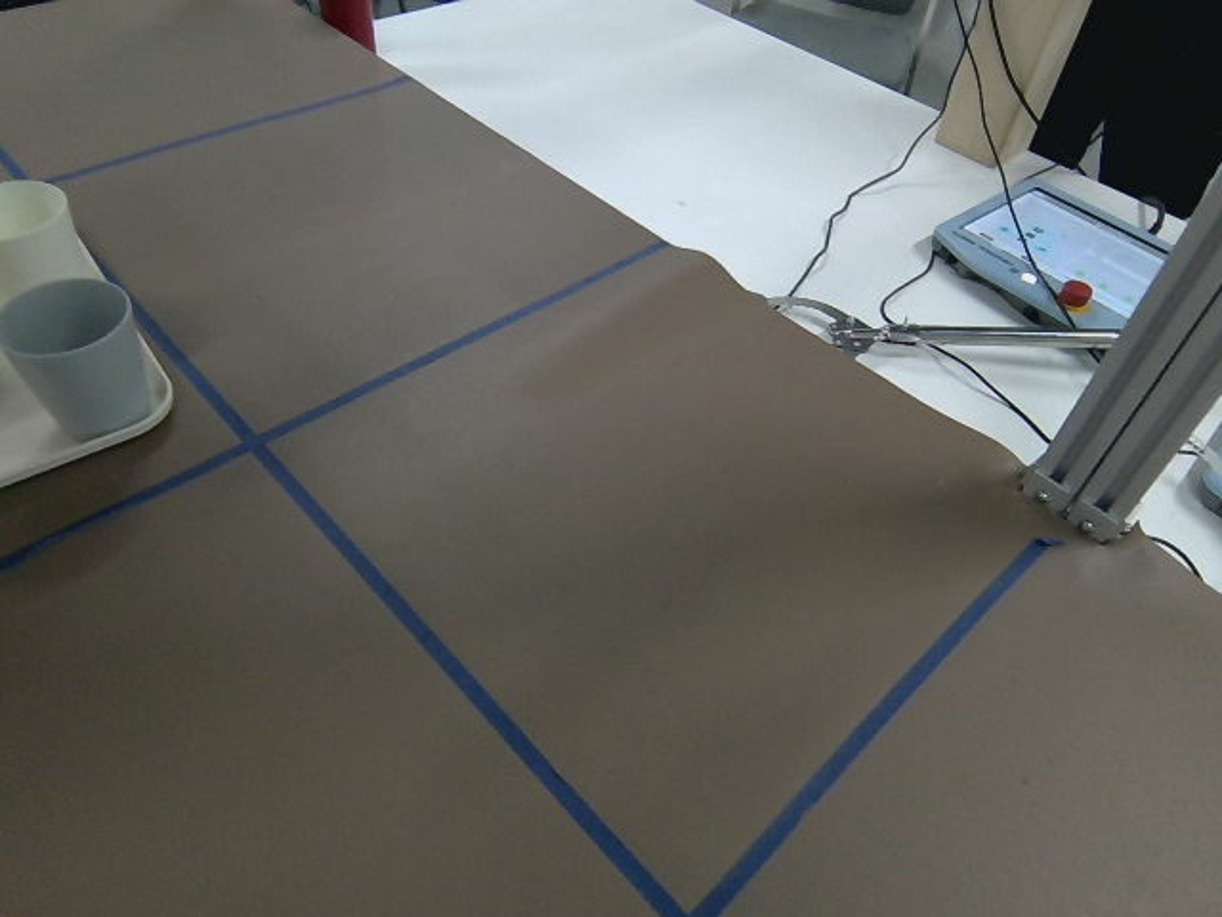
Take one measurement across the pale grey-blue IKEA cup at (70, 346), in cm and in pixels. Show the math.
Actual size ≈ 9.8 cm
Edge pixels: (55, 281), (91, 435)
Size in the image = √((91 - 55)² + (435 - 281)²) = 158 px
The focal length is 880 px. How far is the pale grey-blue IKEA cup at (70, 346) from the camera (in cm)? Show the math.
Depth = focal length × actual size / size in the image = 880 × 9.8 / 158 = 54.6 cm
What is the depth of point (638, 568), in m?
0.542
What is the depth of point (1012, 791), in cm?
46.1
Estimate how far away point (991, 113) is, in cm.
113.3
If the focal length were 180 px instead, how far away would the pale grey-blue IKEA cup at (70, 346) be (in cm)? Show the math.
Depth = focal length × actual size / size in the image = 180 × 9.8 / 158 = 11.2 cm
